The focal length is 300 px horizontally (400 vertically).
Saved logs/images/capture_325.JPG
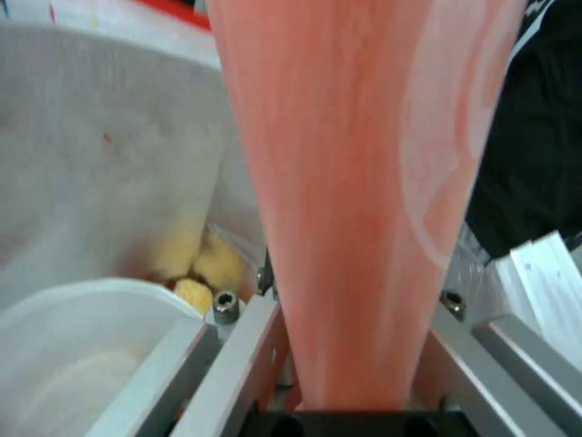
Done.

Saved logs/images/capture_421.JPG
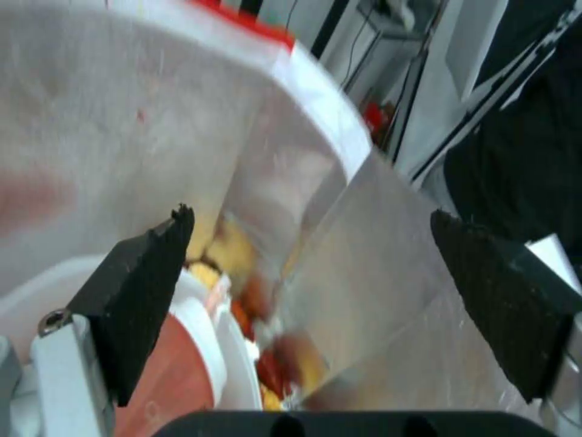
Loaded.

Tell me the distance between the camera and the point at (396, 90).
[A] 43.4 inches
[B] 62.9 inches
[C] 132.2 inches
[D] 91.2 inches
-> [D] 91.2 inches
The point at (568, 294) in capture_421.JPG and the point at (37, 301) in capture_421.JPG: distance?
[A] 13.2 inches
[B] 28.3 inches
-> [A] 13.2 inches
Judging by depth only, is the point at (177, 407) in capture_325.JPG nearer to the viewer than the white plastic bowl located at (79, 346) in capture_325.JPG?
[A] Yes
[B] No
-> [A] Yes
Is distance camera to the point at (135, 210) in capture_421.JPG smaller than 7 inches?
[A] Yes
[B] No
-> [B] No
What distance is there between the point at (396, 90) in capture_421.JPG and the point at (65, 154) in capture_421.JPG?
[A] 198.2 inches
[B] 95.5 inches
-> [B] 95.5 inches
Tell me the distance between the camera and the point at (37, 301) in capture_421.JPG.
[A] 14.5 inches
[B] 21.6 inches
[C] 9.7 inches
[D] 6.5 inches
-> [C] 9.7 inches
